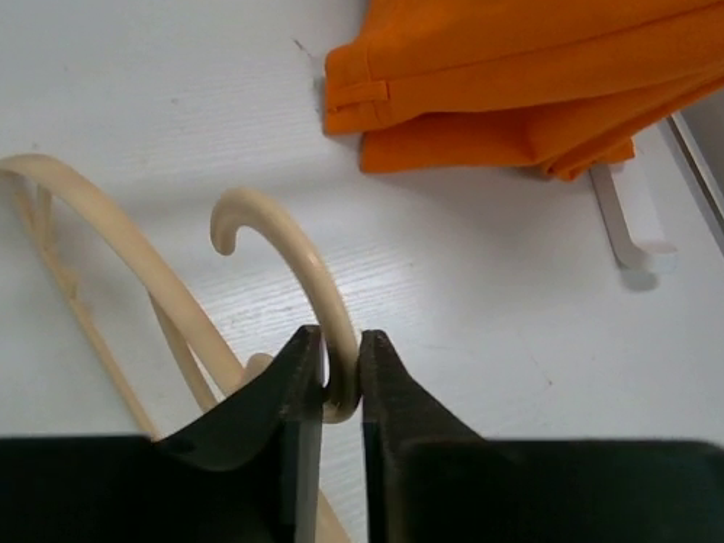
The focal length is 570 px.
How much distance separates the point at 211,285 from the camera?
332 millimetres

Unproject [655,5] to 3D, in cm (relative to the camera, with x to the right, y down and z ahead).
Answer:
(11.5, -10.5, 22.2)

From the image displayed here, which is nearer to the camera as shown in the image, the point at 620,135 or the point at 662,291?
the point at 620,135

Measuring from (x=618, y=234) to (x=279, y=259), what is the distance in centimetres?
23.3

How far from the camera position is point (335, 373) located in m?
0.14

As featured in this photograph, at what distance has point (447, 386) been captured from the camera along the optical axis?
1.120ft

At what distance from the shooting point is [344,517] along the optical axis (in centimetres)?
30.6

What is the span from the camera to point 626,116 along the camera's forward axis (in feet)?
0.89

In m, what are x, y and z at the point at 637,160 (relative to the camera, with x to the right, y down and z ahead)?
(0.206, -0.083, 0.421)

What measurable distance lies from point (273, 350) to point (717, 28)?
0.845 feet

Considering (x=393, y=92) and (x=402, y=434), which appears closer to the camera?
(x=402, y=434)

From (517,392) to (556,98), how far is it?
0.17 metres

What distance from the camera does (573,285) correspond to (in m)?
0.38

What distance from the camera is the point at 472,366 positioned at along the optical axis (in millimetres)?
349

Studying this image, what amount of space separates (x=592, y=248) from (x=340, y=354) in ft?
1.02

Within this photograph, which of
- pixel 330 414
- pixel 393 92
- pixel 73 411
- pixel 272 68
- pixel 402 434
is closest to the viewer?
pixel 402 434

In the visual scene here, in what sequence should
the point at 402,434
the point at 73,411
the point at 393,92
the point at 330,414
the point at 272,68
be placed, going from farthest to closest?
the point at 272,68 → the point at 393,92 → the point at 73,411 → the point at 330,414 → the point at 402,434

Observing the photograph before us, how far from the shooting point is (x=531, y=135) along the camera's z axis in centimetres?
32.3

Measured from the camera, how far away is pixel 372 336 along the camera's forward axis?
135mm

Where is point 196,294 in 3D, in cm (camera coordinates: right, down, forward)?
(-9.6, 1.3, 32.8)

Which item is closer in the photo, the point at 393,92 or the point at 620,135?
the point at 620,135

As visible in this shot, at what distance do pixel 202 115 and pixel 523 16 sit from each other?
0.21 m

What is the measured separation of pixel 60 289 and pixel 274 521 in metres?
0.29
